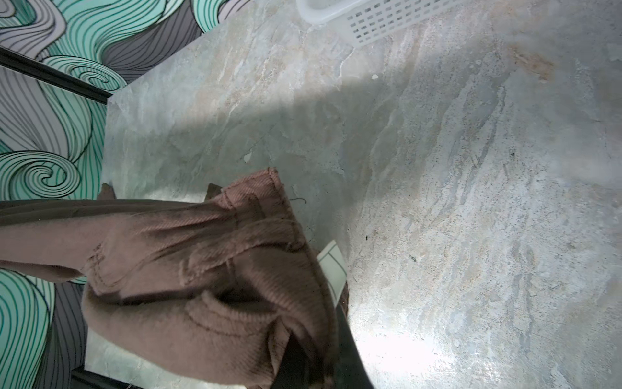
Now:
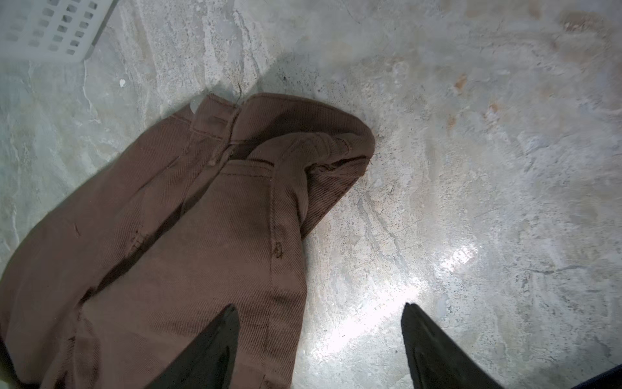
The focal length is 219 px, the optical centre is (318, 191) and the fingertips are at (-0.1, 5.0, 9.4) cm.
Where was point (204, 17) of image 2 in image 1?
[473, 75]
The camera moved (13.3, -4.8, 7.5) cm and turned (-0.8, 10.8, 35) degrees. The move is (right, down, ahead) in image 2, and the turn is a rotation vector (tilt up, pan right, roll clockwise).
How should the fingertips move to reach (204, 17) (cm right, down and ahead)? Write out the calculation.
In image 1: (473, 75)
Lens distortion: small
With the camera's turn undone = (473, 75) rotated by (0.8, -10.8, -35) degrees = (336, 28)
Parallax in x = 336 - 204 = 132 px
Pixels from centre = 336 - 318 = 18 px
Depth = (focal length * move right - pixels from centre * move ahead) / parallax = (219 * 13.3 - 18 * 7.5) / 132 = (2912.7 - 135) / 132 = 2777.7 / 132 = 21.0 cm
Right of the camera ≈ -11.0 cm
Down from the camera ≈ -15.7 cm
Offset = (right, down, depth) - fingertips = (-11.0, -15.7, 21.0) - (-0.1, 5.0, 9.4) = (-10.9, -20.7, 11.6) cm
Is that point where the fingertips would close? no
